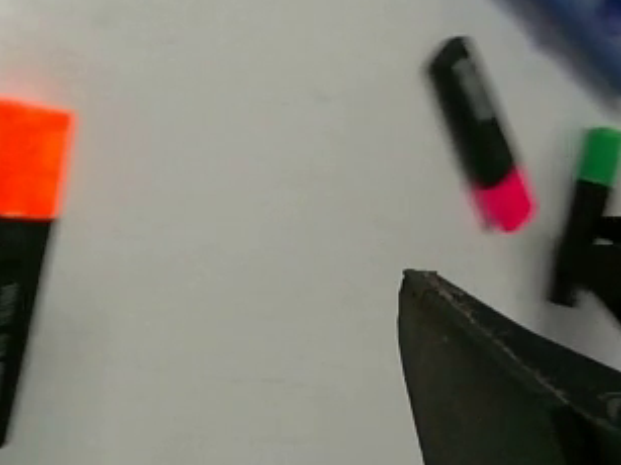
The surface at (411, 168) is how far from the camera? Answer: 36.6 centimeters
What's the z-distance of the surface at (114, 421) from the camera? Answer: 27.4 centimeters
How far is the surface at (591, 5) from where the picture was taken? Answer: 40.2 centimeters
how much farther is the surface at (37, 243) compared to the surface at (478, 340) Answer: 11.4 centimeters
From where the camera stands, is the surface at (122, 23) or the surface at (488, 172) closer? Answer: the surface at (122, 23)
What distance separates the surface at (411, 168) from the surface at (37, 243)? Answer: 19.2 centimeters
